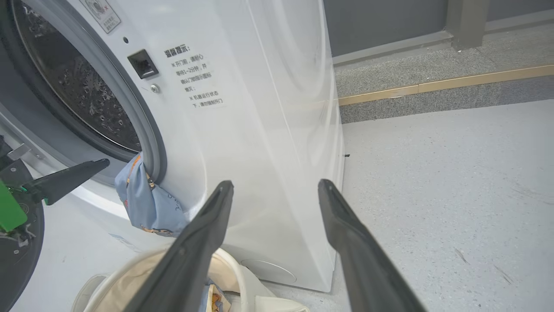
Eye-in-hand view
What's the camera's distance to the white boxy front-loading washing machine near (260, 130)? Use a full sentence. Relative to the camera, the white boxy front-loading washing machine near (260, 130) sits at a depth of 7.1 inches.
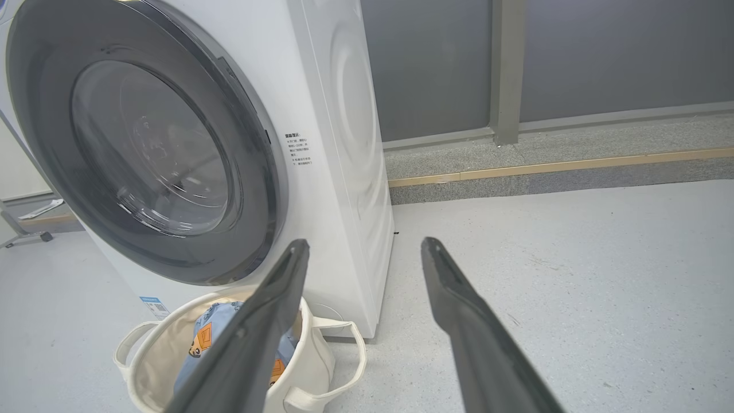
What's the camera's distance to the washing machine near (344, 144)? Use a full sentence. Relative to the camera, the washing machine near (344, 144) sits at a depth of 19.2 inches.
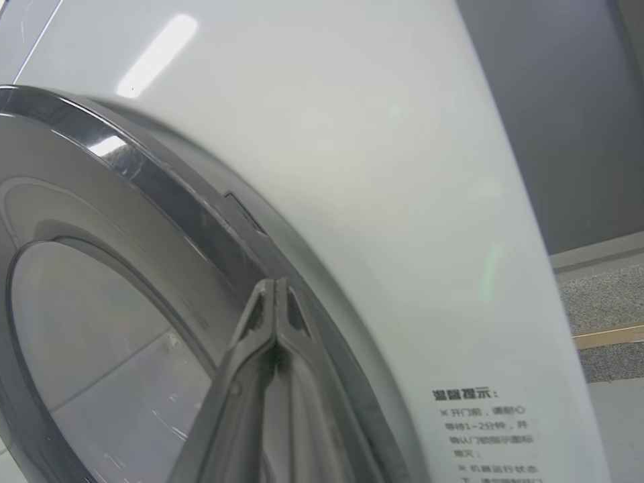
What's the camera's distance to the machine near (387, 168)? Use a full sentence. Relative to the camera, the machine near (387, 168) sits at a depth of 4.6 inches.
